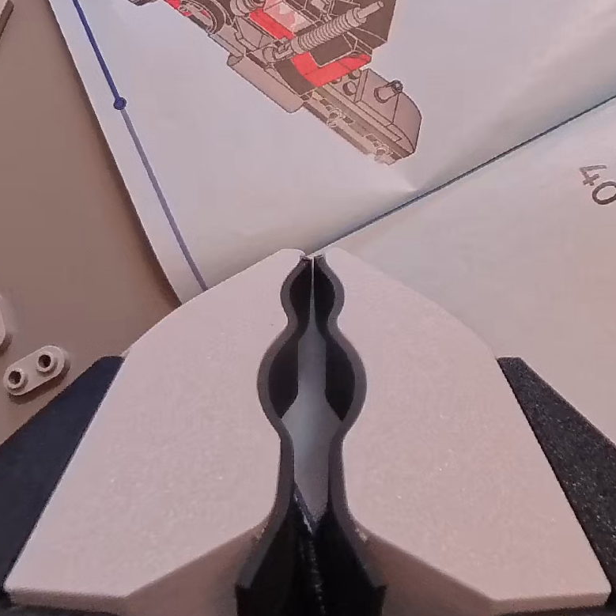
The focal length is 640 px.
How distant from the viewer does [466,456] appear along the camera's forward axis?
8.0 centimetres

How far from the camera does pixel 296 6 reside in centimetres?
15.9

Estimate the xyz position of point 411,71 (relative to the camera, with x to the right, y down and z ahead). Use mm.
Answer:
(25, -57, 152)

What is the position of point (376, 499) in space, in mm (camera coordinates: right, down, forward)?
(8, 22, 74)

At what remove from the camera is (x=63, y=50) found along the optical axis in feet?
0.553

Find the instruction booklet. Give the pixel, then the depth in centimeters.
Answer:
(573, 298), 13.8 centimeters

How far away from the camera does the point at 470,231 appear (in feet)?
0.471

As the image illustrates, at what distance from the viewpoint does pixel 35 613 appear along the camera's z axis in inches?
2.51

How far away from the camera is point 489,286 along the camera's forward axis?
0.141 m

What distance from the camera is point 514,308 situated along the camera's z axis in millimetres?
140

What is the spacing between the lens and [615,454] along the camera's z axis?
0.265 feet
